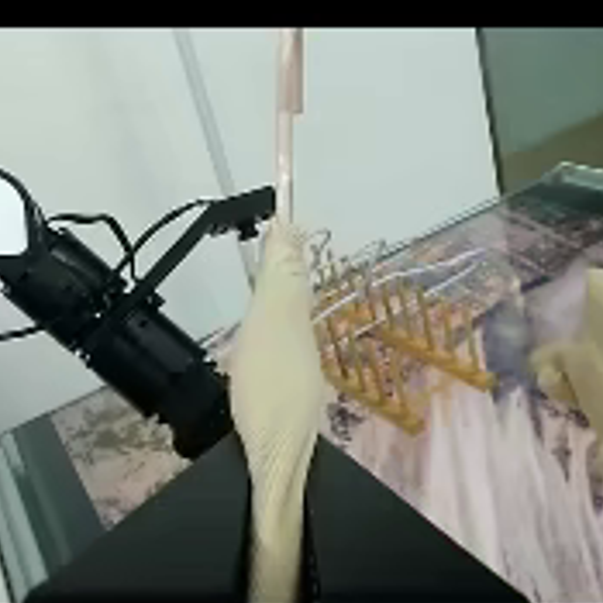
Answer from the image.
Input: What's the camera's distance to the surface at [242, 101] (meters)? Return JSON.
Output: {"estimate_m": 1.12}
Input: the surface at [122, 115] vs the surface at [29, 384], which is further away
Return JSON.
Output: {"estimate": "surface at [29, 384]"}
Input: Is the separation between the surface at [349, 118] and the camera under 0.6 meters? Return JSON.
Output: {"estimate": false}
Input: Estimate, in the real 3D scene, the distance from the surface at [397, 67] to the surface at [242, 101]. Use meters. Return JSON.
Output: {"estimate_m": 0.26}
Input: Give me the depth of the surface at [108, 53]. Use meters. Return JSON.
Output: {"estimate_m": 1.03}
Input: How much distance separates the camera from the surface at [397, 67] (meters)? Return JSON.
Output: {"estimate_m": 1.23}
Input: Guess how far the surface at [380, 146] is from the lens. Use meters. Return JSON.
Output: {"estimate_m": 1.25}
